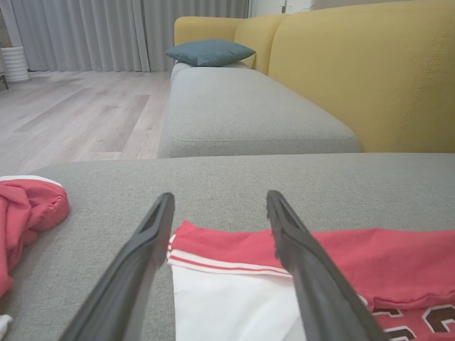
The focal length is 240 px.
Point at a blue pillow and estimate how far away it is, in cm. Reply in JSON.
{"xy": [213, 52], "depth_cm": 153.3}
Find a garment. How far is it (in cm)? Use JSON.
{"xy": [437, 281], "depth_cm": 20.3}
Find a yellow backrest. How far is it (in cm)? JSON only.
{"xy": [405, 65], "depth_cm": 55.2}
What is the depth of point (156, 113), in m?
1.79
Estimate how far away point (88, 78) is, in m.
2.84
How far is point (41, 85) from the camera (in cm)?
246.7
